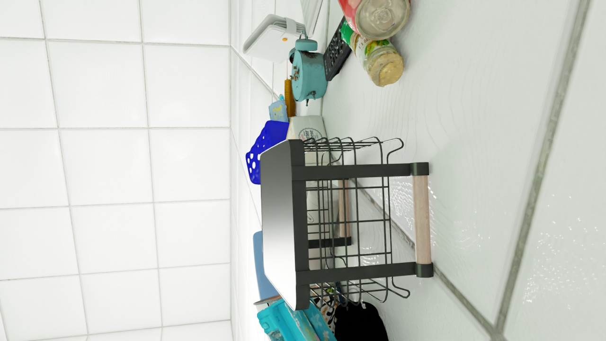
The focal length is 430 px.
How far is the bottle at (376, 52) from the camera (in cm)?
48.3
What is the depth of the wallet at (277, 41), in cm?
85.9
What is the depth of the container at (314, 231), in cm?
50.5
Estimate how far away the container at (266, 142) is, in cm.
89.2
